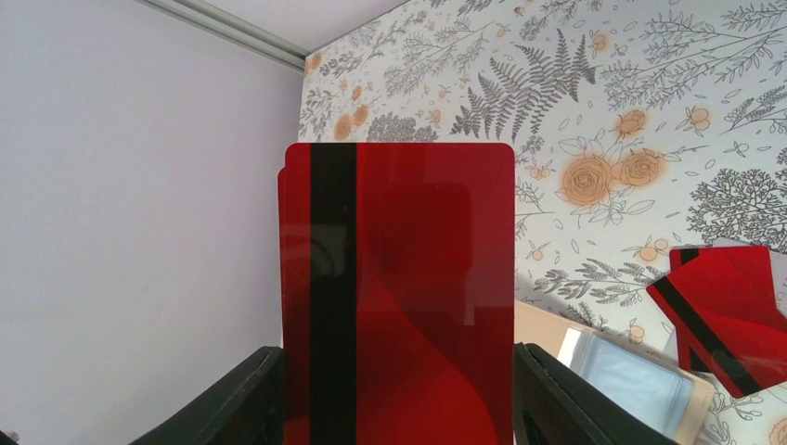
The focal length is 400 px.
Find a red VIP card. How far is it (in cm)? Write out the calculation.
Pixel: (397, 209)
Edge pixels: (282, 294), (512, 294)
Apparent span = 512 - 282 = 230 px
Real span ≈ 5.1 cm
Distance = focal length × real span / apparent span = 400 × 5.1 / 230 = 8.9 cm
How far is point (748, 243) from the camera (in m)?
0.264
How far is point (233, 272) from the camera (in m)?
0.648
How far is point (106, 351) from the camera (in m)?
0.525
